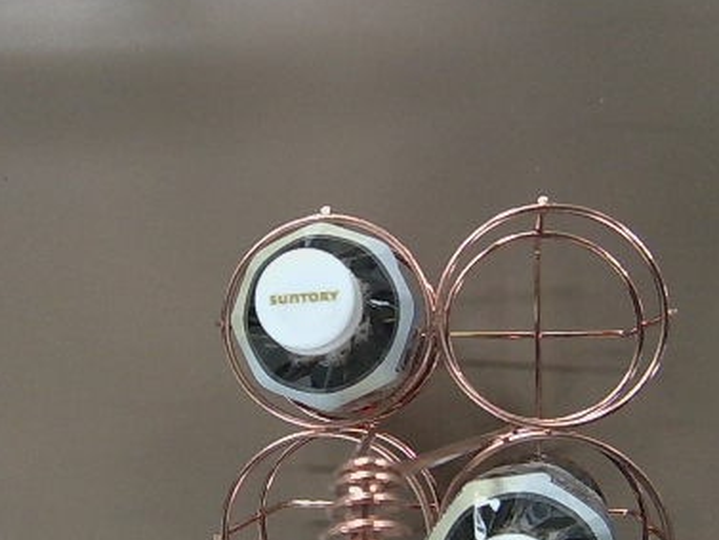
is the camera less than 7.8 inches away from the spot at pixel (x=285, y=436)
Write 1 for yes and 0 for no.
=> 0
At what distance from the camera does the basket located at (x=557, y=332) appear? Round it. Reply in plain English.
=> The basket located at (x=557, y=332) appears at a camera distance of 19 inches.
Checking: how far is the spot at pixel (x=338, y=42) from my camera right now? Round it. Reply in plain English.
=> From the viewpoint of this photo, the spot at pixel (x=338, y=42) is 20 inches away.
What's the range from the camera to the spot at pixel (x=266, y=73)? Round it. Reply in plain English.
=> The estimated depth of the spot at pixel (x=266, y=73) from the camera is 20 inches.
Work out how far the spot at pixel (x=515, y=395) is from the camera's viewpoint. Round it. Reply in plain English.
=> From the viewpoint of this photo, the spot at pixel (x=515, y=395) is 19 inches away.
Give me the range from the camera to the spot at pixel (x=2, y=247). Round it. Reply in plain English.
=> The depth of the spot at pixel (x=2, y=247) is 20 inches.
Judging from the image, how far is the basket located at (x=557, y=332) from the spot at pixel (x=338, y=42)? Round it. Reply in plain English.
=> Taking depth into account, the basket located at (x=557, y=332) and the spot at pixel (x=338, y=42) are 8 inches apart.
